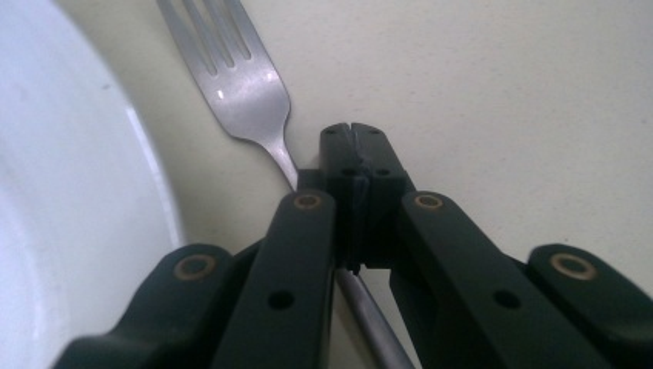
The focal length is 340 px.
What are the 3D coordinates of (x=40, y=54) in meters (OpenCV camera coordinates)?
(-0.061, -0.028, 0.070)

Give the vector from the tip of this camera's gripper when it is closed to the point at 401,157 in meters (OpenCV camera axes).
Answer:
(0.020, -0.004, 0.003)

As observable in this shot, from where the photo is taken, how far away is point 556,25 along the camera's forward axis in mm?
121

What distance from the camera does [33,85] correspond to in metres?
0.07

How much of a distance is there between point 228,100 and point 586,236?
13.7 centimetres

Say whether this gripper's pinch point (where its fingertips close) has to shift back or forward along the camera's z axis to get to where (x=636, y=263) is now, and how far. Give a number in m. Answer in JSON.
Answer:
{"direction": "forward", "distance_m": 0.020}

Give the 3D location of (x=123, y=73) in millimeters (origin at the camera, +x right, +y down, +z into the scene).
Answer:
(-60, -33, 99)

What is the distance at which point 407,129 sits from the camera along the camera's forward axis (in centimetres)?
11.1

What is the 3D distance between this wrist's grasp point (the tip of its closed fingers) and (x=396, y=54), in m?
0.04

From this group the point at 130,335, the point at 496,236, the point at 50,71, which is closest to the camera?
the point at 130,335

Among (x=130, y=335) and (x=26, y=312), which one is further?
(x=26, y=312)

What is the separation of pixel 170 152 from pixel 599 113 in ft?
0.50

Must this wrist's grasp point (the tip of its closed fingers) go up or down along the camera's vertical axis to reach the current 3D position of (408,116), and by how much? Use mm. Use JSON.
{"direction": "up", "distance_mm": 18}

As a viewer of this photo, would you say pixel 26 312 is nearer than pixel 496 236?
Yes

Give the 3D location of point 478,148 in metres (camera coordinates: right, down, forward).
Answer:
(0.052, -0.013, 0.116)

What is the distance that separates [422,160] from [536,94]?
5.0 centimetres

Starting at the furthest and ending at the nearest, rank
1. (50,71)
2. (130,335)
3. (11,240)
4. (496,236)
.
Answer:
(496,236) → (11,240) → (50,71) → (130,335)

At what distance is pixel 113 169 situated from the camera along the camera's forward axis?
73 millimetres

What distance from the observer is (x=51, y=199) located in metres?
0.07

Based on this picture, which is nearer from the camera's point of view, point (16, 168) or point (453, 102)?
point (16, 168)

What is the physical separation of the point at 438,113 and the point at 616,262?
0.302ft

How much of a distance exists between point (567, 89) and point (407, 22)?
6.5 cm

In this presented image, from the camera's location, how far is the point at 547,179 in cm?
12.0

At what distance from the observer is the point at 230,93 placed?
0.10 metres

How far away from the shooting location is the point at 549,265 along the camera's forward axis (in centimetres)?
6.2

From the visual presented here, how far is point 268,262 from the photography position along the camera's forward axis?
2.38 inches

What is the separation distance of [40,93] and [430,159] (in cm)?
10.6
